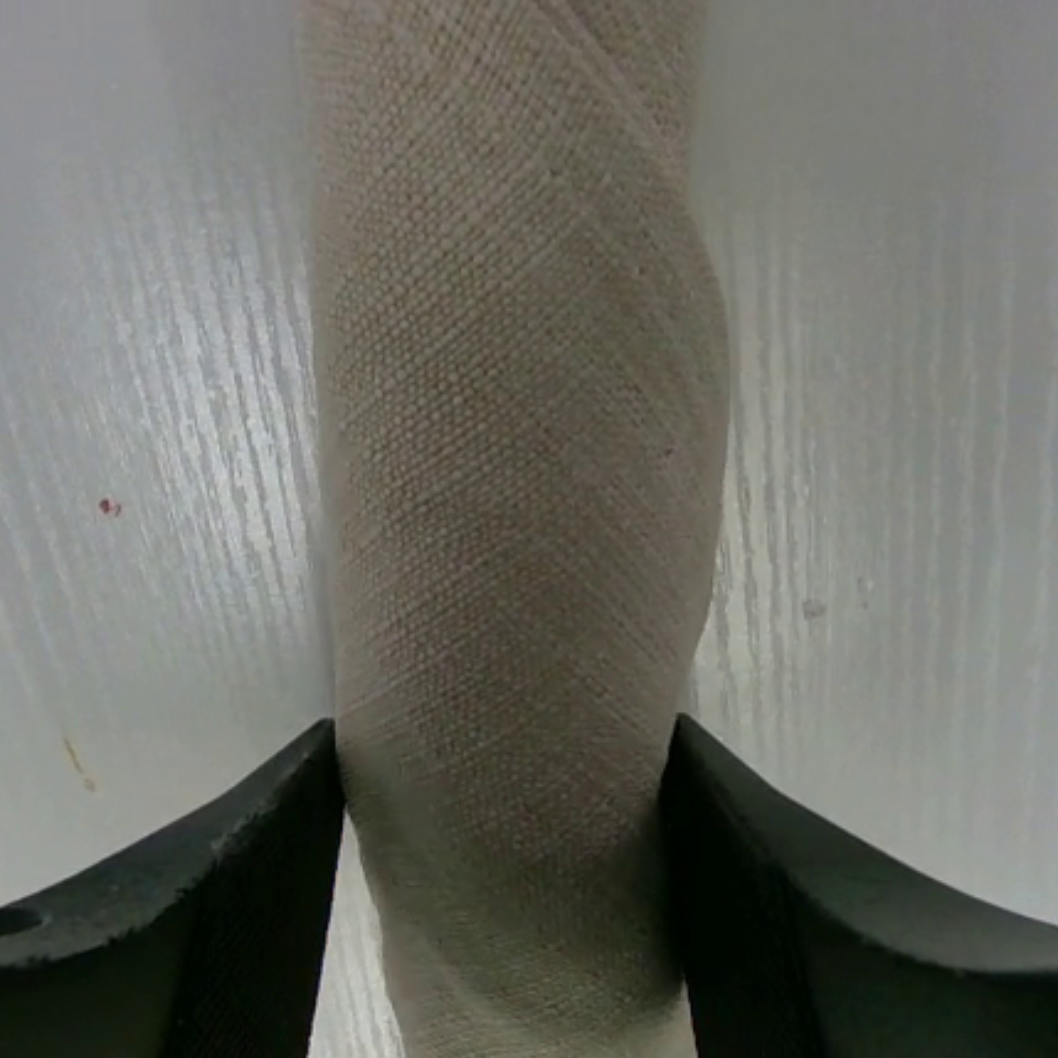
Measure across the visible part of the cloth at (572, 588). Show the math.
True span ≈ 5.0 cm
Edge pixels: (331, 596), (708, 584)
Apparent span = √((708 - 331)² + (596 - 584)²) = 377 px
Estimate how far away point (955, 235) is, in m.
0.121
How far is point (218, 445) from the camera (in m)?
0.133
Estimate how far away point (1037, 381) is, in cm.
13.0
